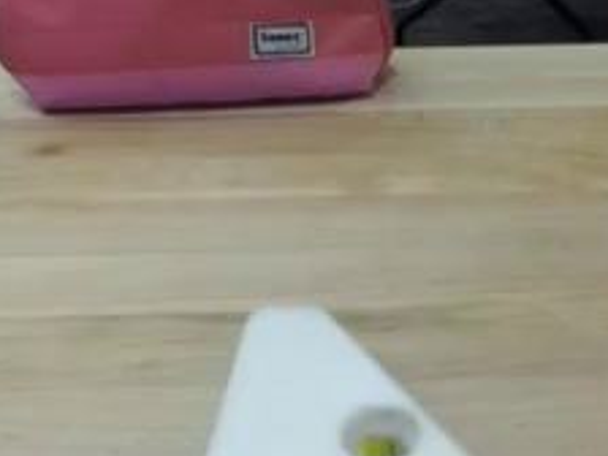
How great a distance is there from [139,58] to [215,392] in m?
0.271

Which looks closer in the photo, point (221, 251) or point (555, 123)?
point (221, 251)

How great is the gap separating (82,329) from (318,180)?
0.490 feet

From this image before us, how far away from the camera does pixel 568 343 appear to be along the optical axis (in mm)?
415

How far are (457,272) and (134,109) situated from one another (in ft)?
0.872

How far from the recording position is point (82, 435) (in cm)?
41.4

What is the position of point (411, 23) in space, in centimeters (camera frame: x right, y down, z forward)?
(30.6, -58.7, 280.7)

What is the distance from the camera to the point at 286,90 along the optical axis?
24.54 inches

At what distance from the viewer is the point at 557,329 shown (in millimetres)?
423

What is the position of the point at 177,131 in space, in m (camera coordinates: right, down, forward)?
(-0.072, -0.058, 0.611)

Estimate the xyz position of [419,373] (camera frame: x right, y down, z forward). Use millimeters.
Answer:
(48, 61, 414)

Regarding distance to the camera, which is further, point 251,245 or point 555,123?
point 555,123

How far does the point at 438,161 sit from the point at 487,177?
0.107 feet

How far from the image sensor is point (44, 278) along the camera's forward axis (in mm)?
505

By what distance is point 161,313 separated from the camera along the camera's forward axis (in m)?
0.470

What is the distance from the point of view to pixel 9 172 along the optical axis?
1.951 ft

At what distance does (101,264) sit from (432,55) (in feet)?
0.896

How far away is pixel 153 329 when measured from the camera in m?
0.461

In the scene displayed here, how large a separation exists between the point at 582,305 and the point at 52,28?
36.5cm

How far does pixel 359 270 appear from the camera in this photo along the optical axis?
0.477 meters
